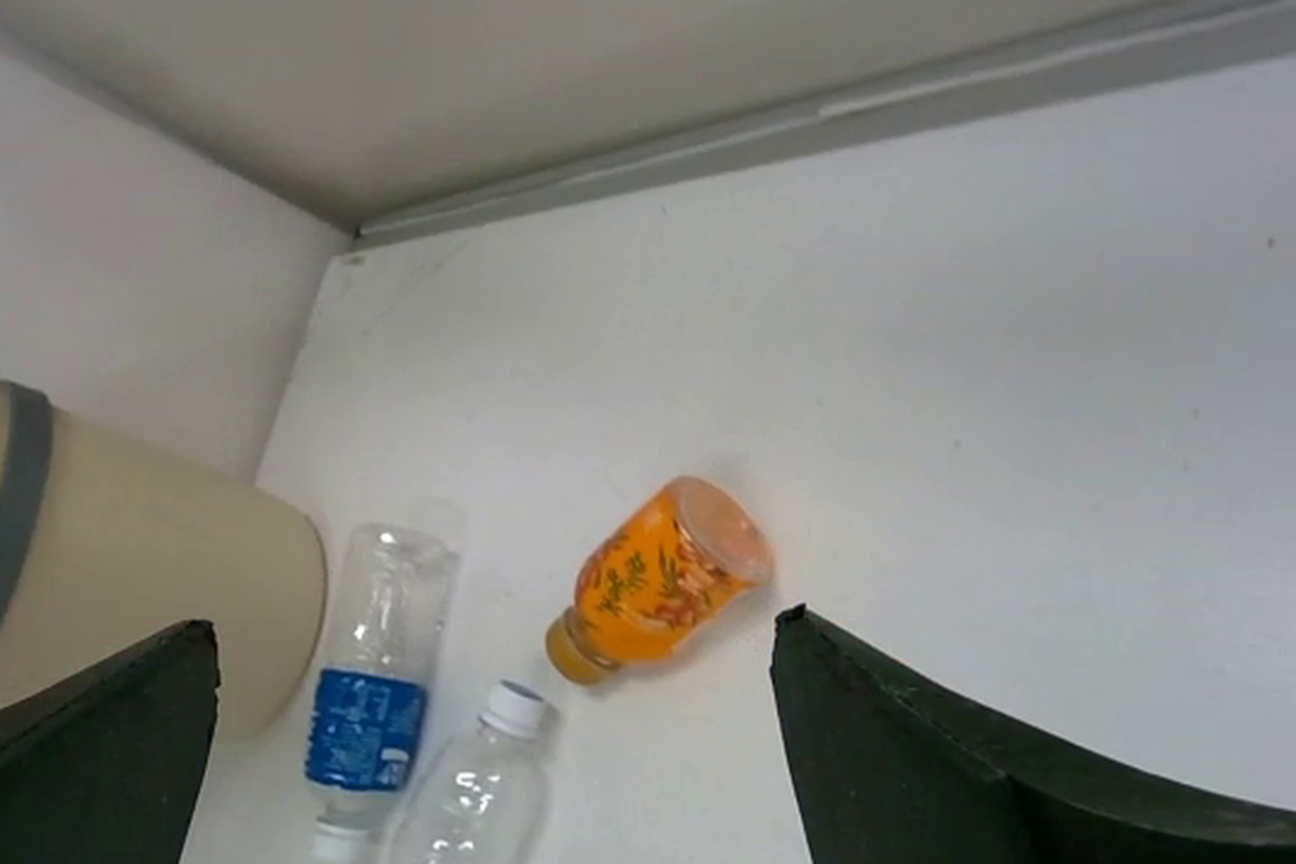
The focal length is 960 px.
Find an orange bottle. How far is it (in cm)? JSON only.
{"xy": [693, 551], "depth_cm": 41.6}
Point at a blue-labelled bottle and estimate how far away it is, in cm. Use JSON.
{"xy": [397, 570], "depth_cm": 60.4}
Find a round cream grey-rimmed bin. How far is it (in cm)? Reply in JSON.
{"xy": [85, 539], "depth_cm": 59.7}
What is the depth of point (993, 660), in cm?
36.9
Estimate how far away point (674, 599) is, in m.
0.429
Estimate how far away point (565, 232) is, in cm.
65.6
